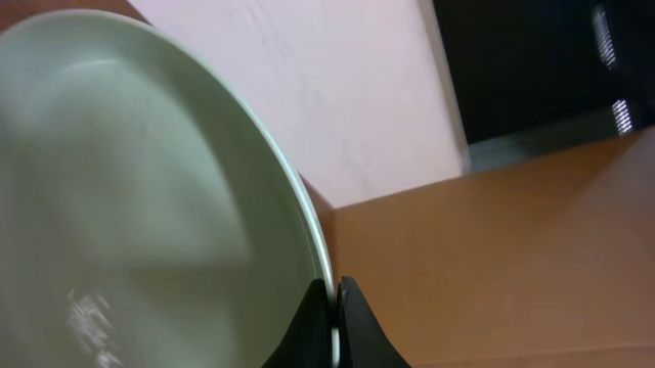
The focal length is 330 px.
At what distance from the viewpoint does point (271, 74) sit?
56.2 cm

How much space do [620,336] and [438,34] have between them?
1.925 feet

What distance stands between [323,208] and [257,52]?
468mm

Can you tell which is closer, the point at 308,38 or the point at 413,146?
the point at 308,38

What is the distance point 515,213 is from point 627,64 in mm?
359

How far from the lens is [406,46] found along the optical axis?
537 mm

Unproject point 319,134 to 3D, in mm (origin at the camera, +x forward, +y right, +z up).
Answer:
(698, -10, 101)

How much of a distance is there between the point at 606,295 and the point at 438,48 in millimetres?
526

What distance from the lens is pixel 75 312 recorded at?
0.389 feet

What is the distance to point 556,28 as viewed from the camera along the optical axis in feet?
1.90

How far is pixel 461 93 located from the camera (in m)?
0.68

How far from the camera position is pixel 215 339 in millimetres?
111

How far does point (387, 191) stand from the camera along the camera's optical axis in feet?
2.88

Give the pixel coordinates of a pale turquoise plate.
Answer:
[134, 194]

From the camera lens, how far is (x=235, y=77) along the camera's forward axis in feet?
1.84

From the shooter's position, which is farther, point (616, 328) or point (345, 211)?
point (345, 211)

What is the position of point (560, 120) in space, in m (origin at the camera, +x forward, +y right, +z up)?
(0.774, 0.554, 0.147)

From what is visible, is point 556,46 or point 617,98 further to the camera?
point 617,98
